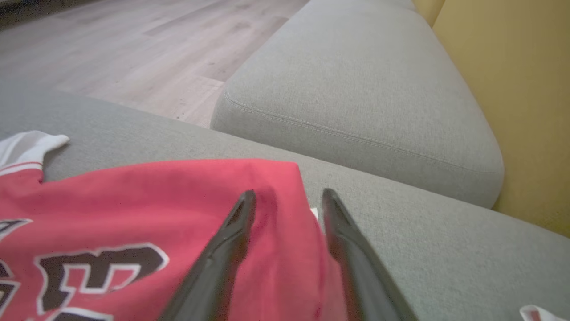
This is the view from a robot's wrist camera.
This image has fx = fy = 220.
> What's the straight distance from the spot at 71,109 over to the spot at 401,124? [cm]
48.8
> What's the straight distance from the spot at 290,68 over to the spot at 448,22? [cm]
87.6
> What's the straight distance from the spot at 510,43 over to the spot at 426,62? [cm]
18.3
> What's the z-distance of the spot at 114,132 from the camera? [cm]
25.1
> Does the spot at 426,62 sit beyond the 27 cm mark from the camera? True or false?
True
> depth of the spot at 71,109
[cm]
27.6
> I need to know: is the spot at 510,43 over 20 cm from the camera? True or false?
True
